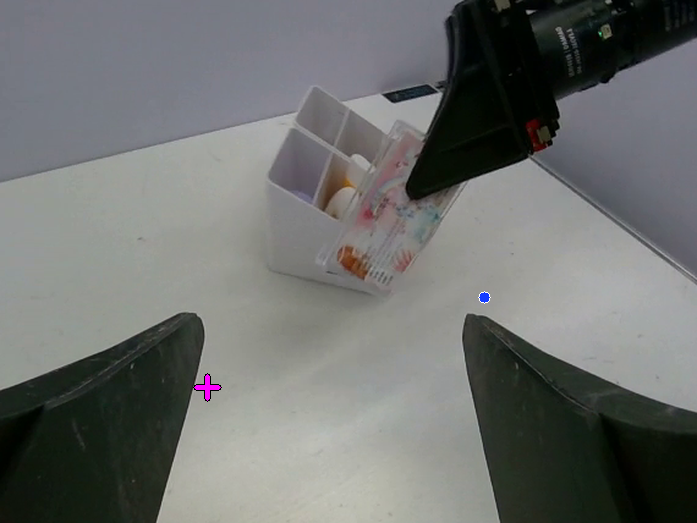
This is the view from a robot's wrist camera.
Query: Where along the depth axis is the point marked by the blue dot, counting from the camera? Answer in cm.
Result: About 56.7 cm
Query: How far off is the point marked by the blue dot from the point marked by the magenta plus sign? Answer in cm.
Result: About 32.7 cm
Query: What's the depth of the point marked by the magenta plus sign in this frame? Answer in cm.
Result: About 44.8 cm
